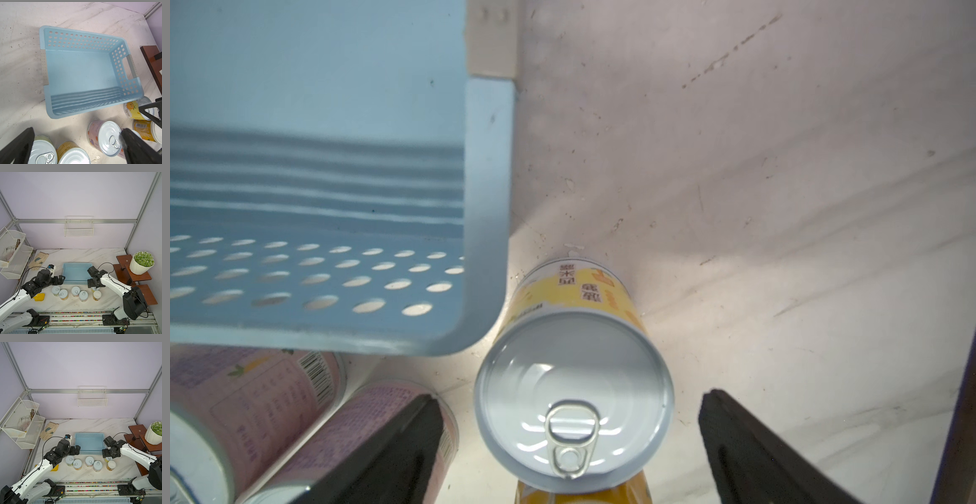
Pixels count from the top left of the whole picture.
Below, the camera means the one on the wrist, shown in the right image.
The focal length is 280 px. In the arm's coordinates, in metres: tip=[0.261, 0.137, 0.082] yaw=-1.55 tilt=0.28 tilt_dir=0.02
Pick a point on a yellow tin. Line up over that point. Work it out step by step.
Yellow tin: at (575, 349)
Going straight down, the gripper lands at: (569, 383)
Gap right in the picture ≈ 0.002 m
Gap up in the picture ≈ 0.013 m
Picture right, in the arm's axes = (cos(yaw), sin(yaw)) = (cos(-1.55), sin(-1.55)) = (0.021, -1.000)
Picture up, in the arm's axes = (-sin(yaw), cos(yaw)) = (1.000, 0.021)
Move = gap right × picture right + gap up × picture up = 0.002 × (0.021, -1.000) + 0.013 × (1.000, 0.021) = (0.013, -0.002) m
Target = tip + move = (0.261, 0.137) + (0.013, -0.002) = (0.274, 0.135) m
Length of the move = √(0.013² + (-0.002)²) = 0.013 m
Lined up already (within 0.02 m)? 0.013 < 0.02, so yes
